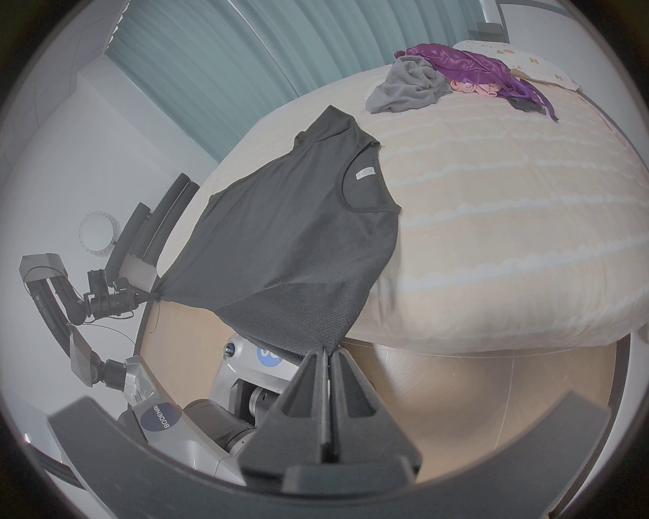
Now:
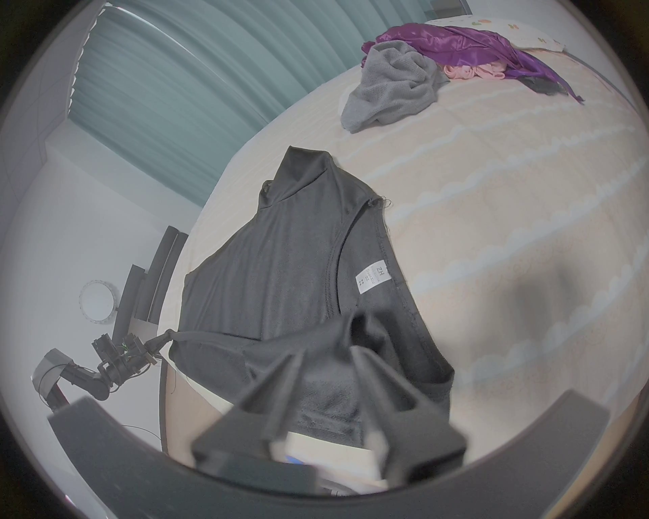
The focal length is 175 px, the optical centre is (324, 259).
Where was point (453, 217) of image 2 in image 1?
[415, 158]
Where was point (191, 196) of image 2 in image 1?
[210, 149]
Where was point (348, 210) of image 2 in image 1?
[358, 147]
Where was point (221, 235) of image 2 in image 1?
[250, 170]
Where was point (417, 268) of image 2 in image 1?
[389, 177]
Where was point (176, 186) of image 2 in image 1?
[197, 136]
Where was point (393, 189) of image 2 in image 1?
[387, 144]
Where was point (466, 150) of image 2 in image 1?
[437, 131]
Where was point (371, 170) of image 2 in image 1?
[376, 135]
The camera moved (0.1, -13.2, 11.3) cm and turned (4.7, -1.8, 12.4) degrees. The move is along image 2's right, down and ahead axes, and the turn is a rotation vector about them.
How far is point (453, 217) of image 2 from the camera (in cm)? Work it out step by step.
Match in image 1: (415, 158)
Lens distortion: too large to triangulate
Estimated depth ≈ 13.5 cm
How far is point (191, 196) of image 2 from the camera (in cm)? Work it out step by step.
Match in image 1: (210, 149)
Lens distortion: too large to triangulate
Estimated depth ≈ 195.8 cm
